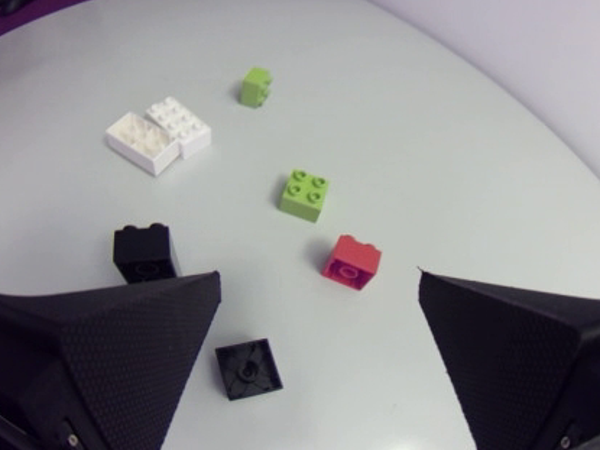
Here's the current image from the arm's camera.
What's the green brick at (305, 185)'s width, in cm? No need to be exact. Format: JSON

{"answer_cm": 3}

